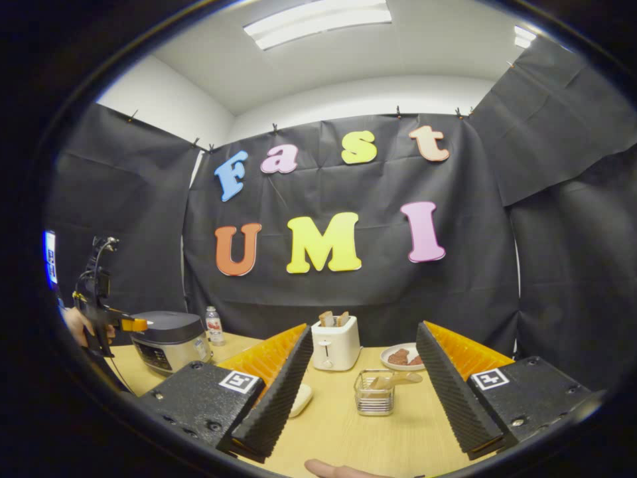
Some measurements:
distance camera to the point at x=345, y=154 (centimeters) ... 111.3
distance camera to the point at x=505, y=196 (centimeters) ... 71.4
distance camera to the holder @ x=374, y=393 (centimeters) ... 29.6
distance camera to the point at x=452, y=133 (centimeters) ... 94.1
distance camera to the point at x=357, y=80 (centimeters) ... 148.2
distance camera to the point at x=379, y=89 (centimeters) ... 130.4
